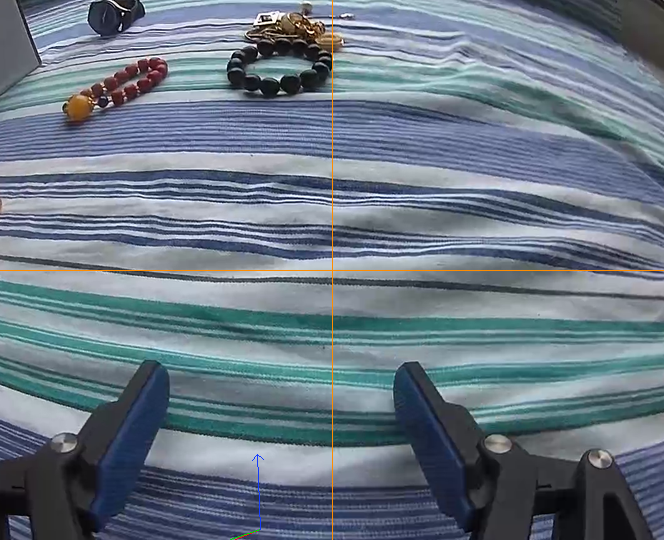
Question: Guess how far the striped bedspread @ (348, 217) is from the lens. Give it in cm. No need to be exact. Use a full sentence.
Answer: Along the camera's viewing axis, the striped bedspread @ (348, 217) is 16 cm out.

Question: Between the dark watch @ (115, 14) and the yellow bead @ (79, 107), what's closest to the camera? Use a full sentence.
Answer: When the dark watch @ (115, 14) and the yellow bead @ (79, 107) are compared by distance to the camera, the closer is the yellow bead.

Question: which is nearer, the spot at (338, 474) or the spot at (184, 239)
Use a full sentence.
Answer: Between the spot at (338, 474) and the spot at (184, 239), the lens is nearest to the spot at (338, 474).

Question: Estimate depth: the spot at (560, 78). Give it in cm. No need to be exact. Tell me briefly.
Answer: The spot at (560, 78) is at a depth of 27 cm.

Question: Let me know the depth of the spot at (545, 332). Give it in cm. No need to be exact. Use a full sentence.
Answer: The spot at (545, 332) lies at roughly 14 cm from the camera.

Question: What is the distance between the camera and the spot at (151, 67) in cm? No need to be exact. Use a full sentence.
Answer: Along the camera's viewing axis, the spot at (151, 67) is 23 cm out.

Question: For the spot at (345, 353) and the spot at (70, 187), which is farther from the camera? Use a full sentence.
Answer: Between the spot at (345, 353) and the spot at (70, 187), the one lying at greater depth is the spot at (70, 187).

